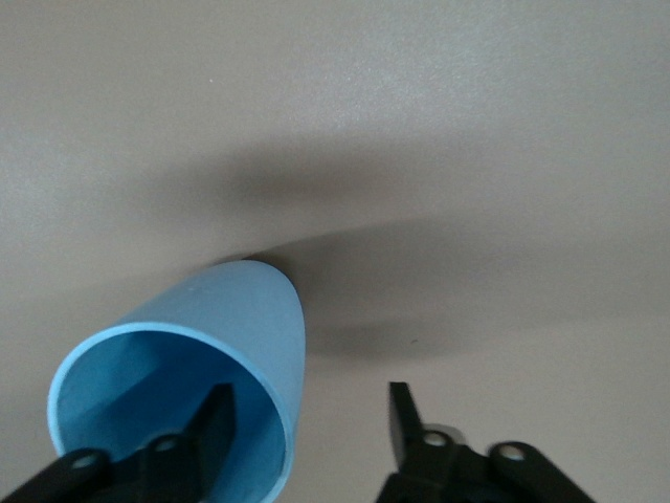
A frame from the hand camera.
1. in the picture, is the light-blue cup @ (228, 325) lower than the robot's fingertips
No.
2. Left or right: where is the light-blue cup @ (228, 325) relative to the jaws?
Left.
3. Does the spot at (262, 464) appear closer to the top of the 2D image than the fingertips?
No.
